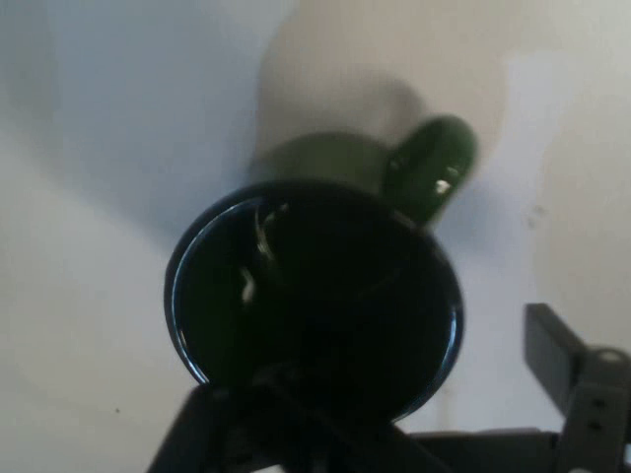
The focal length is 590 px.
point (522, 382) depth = 26.2 centimetres
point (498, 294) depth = 24.2 centimetres
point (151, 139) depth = 22.7 centimetres
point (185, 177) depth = 23.2 centimetres
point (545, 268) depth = 23.3 centimetres
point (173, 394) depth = 29.2 centimetres
